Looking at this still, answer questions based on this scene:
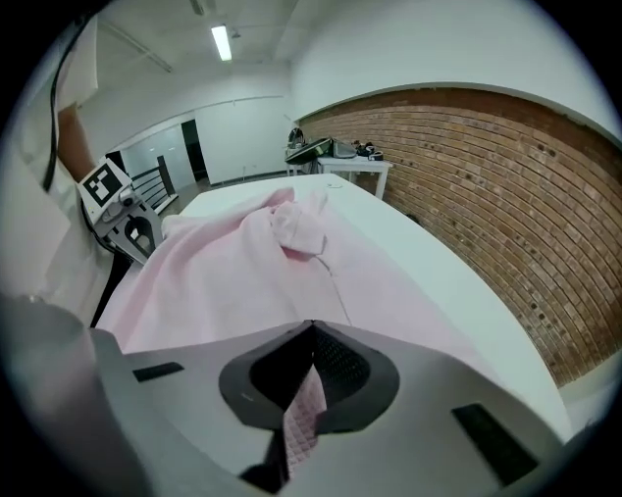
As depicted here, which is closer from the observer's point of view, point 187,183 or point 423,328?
point 423,328

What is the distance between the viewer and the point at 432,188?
915 millimetres

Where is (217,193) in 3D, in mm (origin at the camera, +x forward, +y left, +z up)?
(488, 351, 207)

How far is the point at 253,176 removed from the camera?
3.812 metres

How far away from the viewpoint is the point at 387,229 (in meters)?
0.247

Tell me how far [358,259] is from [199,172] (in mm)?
5719

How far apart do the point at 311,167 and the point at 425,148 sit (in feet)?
3.141

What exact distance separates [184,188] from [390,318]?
5.901 metres

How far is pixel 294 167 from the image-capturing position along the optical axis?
253.9 centimetres

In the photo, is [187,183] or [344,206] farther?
[187,183]

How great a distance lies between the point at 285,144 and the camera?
11.485 feet

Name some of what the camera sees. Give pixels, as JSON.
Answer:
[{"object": "pink cloth", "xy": [302, 413]}, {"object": "garment", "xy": [296, 223]}]

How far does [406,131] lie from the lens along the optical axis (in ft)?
3.067

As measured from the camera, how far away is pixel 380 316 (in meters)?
0.124

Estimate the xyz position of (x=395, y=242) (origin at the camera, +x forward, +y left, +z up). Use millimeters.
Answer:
(218, -135, 10)

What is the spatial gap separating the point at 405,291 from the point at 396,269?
3.4cm

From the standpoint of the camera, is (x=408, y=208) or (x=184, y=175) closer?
(x=408, y=208)

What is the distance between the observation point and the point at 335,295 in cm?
15.0
